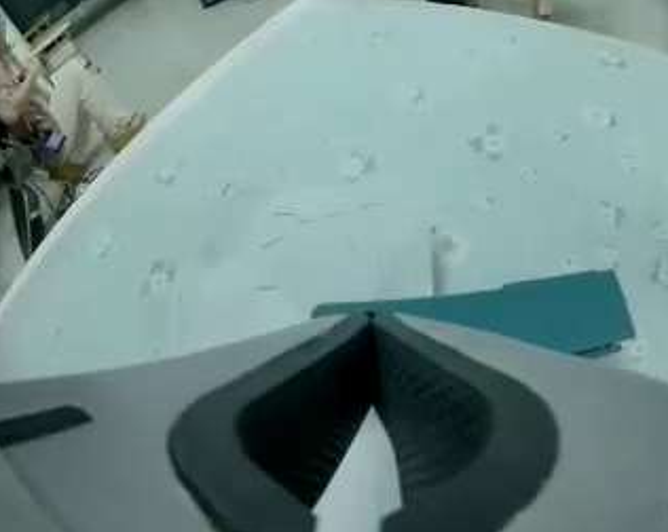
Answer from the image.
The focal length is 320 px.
Where along the depth axis is the stapler at <518, 313>, counting from the camera? 4.3 in.
In this photo, does point <370, 446> lie less than 2.5 in from the point the shot was taken from? Answer yes or no. no
Depth of point <423, 43> from the viewer? Its depth is about 9.2 in.
What is the depth value of point <590, 197>? 6.1 in, roughly.
I want to know how far point <136, 277> is from the camera. It's roughly 8.8 in from the lens.
point <631, 115> vs point <117, 26>, which is further away Point <117, 26> is deeper.
